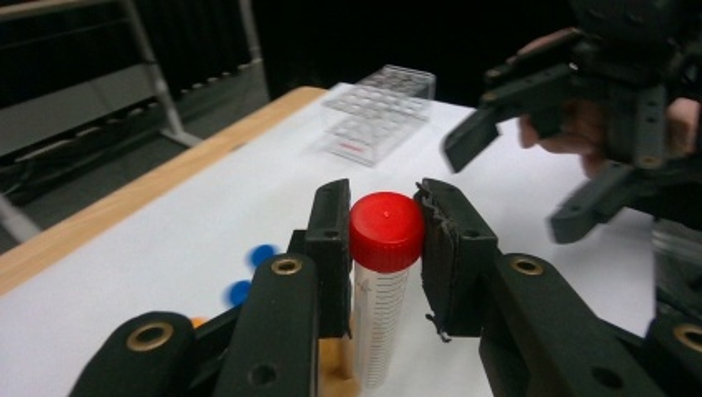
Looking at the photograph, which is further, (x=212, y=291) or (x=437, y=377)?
(x=212, y=291)

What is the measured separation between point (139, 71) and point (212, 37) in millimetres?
852

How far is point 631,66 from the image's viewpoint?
0.598ft

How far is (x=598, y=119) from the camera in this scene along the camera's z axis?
0.702 ft

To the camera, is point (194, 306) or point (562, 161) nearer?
point (194, 306)

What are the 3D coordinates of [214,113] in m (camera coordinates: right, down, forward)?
(-0.794, -0.500, 2.084)

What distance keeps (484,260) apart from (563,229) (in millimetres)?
111

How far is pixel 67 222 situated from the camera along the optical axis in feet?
1.45

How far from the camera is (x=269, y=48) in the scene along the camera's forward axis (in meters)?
1.48

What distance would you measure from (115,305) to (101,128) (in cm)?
204.0

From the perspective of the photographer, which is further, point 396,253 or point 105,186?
point 105,186

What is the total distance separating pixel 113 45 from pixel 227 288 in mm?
2035

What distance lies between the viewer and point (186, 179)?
0.50 metres

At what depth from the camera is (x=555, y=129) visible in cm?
22.6

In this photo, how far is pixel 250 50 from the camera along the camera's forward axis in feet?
8.56

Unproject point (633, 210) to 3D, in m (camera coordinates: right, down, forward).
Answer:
(0.299, 0.012, 0.377)

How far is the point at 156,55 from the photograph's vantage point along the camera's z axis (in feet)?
6.77

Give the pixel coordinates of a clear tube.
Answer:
[378,323]
